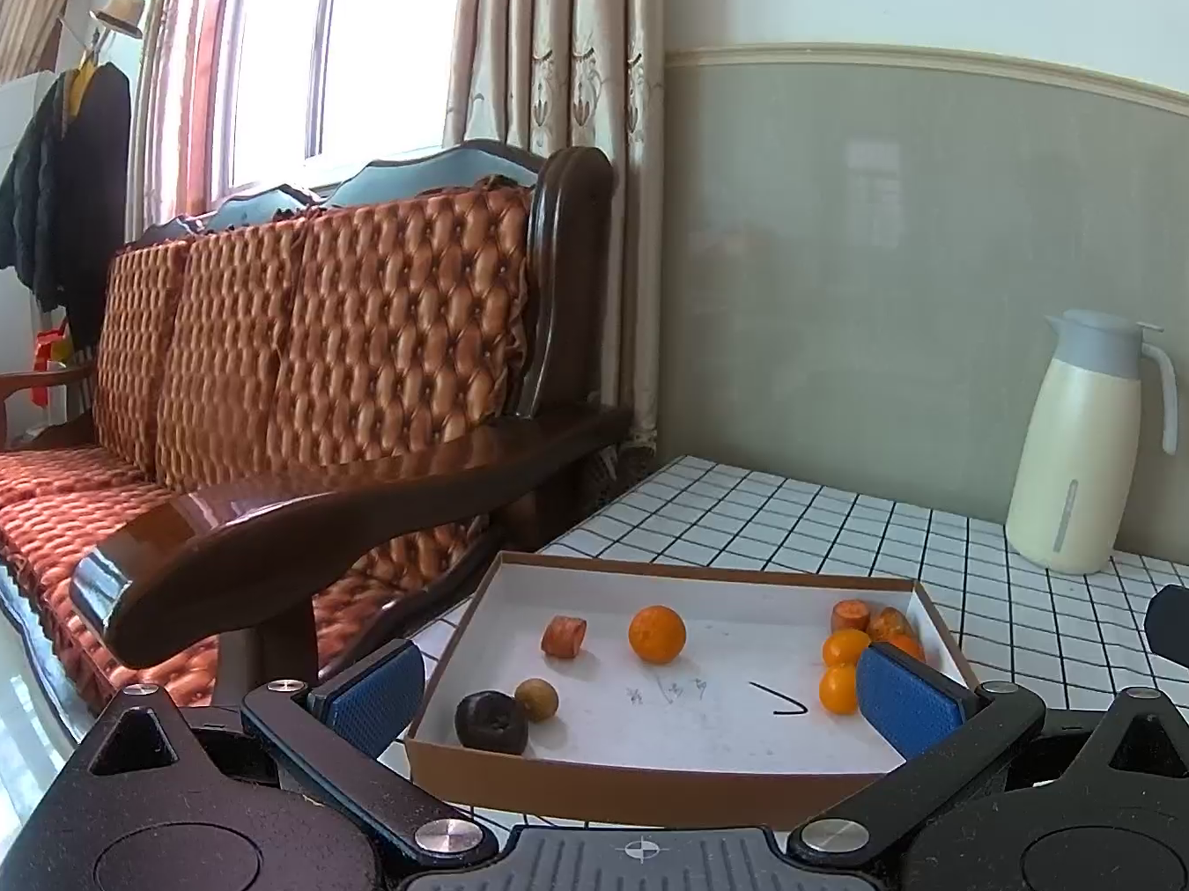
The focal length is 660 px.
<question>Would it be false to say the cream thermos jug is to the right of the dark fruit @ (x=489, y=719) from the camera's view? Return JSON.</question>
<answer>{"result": "no"}</answer>
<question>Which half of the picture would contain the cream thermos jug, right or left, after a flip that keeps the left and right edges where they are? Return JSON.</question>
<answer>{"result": "right"}</answer>
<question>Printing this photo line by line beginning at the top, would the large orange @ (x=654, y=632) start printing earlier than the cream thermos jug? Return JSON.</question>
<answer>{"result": "no"}</answer>
